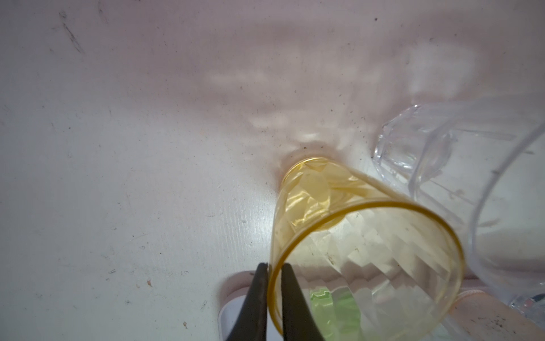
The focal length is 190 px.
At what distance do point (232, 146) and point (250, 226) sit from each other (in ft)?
0.231

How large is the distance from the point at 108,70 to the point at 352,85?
0.553 feet

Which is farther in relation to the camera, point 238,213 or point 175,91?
point 238,213

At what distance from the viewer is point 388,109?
5.65 inches

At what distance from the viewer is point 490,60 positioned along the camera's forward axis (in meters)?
0.135

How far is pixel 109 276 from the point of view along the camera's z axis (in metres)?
0.183

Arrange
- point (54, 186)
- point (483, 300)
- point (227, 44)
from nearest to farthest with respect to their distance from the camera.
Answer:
point (227, 44) < point (54, 186) < point (483, 300)

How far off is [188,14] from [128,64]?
0.051 m

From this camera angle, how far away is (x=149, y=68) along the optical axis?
12.9 centimetres

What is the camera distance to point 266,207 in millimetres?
166

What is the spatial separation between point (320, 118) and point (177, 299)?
0.708 feet

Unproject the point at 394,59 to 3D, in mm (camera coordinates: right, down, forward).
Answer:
(85, -71, 133)

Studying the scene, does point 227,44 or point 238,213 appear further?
point 238,213

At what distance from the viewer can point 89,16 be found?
0.119 m

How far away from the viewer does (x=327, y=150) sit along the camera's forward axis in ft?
0.498

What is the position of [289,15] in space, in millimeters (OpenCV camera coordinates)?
(10, -92, 123)

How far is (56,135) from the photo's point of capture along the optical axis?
0.460 ft

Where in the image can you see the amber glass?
(362, 236)
